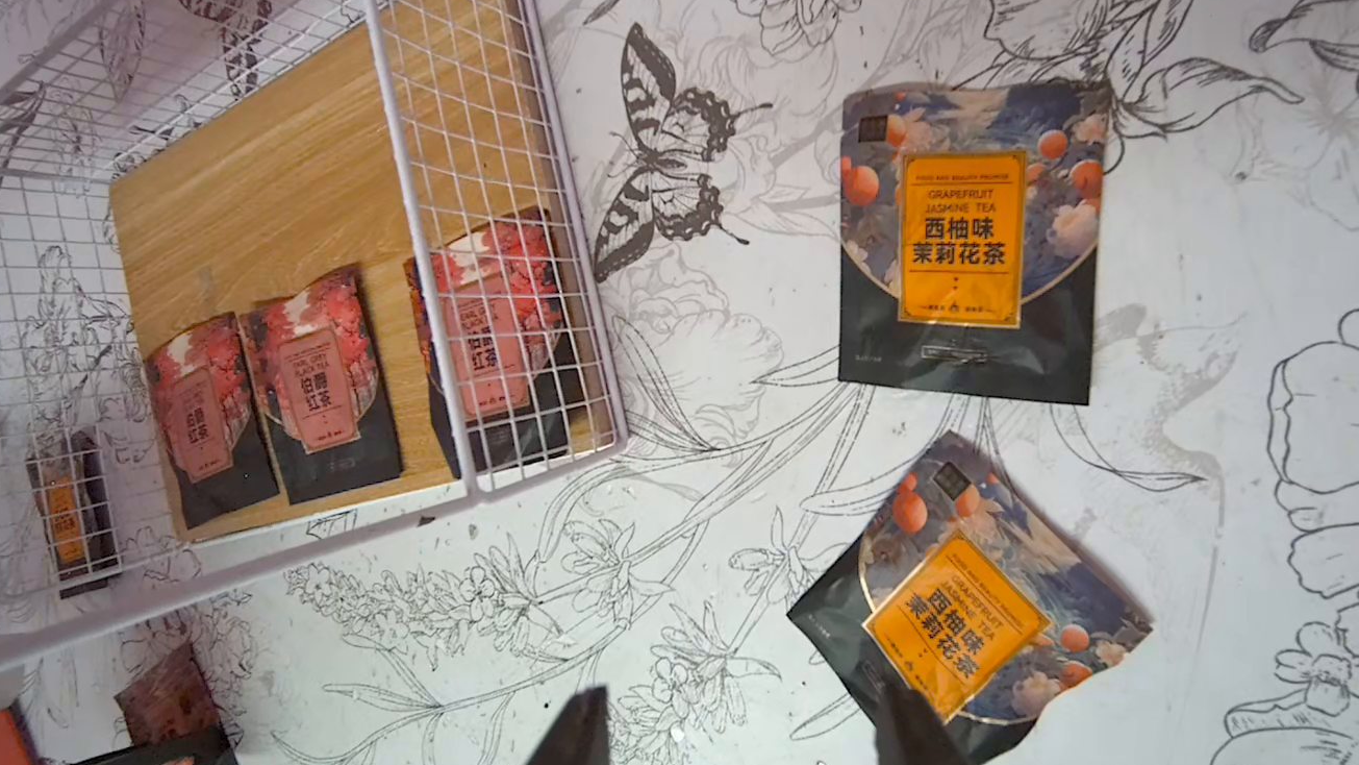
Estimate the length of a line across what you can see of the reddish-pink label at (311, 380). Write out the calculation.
Actual size ≈ 4.9 cm
Opposite edges: (298, 337), (331, 445)
Size in pixels = sqrt((331 - 298)^2 + (445 - 337)^2) = 113 px
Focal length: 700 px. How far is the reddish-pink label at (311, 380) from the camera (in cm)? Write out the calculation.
Distance from the camera = focal length * actual size / size in pixels = 700 * 4.9 / 113 = 30.4 cm
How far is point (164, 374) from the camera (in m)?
0.369
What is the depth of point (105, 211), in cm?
41.4
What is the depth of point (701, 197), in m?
0.259
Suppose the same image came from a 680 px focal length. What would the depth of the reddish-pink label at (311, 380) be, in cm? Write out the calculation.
Distance from the camera = focal length * actual size / size in pixels = 680 * 4.9 / 113 = 29.5 cm
